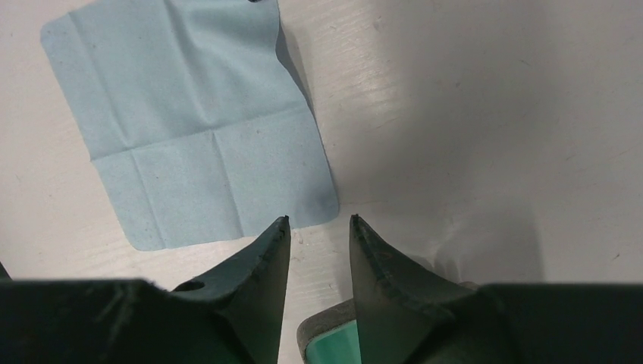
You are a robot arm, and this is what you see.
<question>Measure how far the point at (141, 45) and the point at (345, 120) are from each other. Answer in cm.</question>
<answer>11.0</answer>
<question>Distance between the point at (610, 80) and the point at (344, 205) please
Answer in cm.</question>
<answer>11.7</answer>
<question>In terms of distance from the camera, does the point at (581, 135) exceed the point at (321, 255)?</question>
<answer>no</answer>
